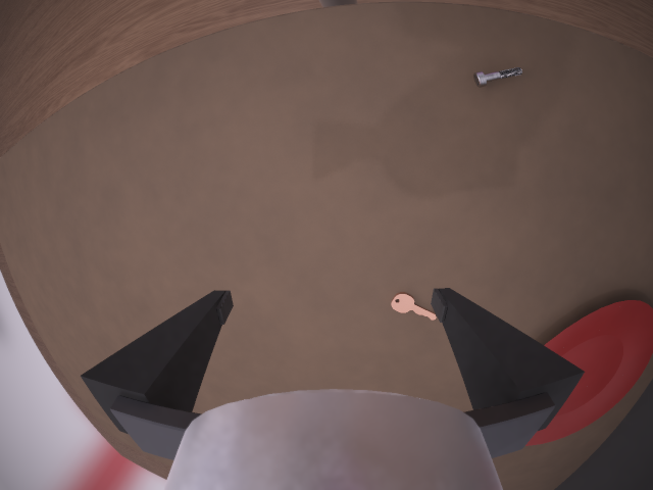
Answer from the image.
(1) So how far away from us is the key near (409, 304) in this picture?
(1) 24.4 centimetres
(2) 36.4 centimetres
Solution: 1
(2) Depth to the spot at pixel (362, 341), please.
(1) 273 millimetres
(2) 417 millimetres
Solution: 1
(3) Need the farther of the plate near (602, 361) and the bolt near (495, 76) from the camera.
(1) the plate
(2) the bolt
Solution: 1
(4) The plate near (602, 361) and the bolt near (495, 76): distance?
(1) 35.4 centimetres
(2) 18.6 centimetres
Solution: 1
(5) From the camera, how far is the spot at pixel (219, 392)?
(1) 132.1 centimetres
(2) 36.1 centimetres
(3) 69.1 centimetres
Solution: 2
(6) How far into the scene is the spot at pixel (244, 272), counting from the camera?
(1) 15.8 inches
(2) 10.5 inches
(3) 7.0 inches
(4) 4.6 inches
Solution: 2
